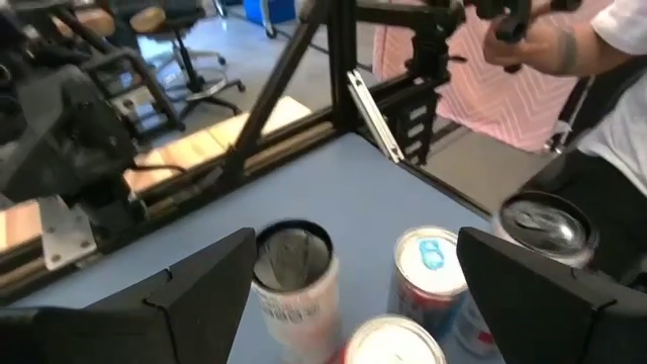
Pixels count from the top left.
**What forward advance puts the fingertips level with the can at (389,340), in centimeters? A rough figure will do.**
Approximately 5 cm.

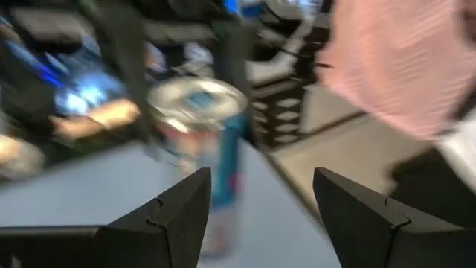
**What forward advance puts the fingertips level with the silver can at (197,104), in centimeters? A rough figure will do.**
Approximately 5 cm.

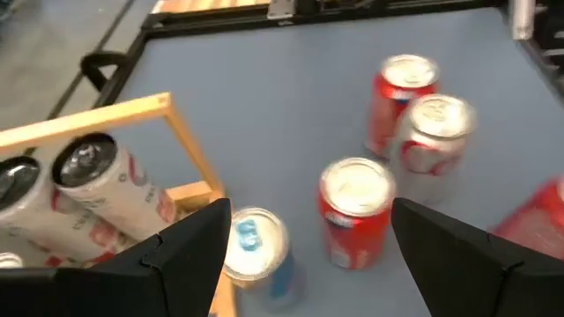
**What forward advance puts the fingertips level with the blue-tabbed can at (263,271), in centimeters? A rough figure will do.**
Approximately 7 cm.

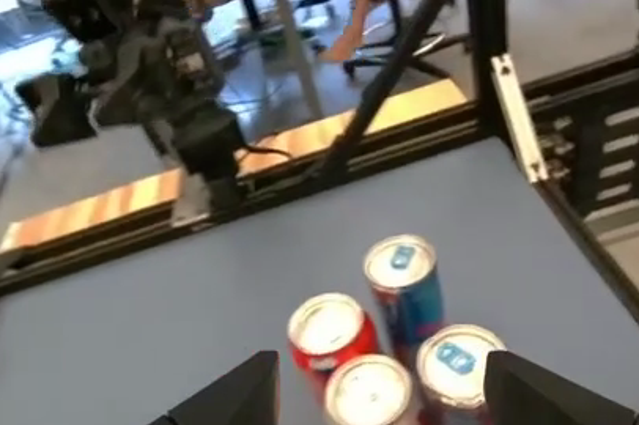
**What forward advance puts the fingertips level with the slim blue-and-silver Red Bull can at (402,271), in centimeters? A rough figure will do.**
Approximately 25 cm.

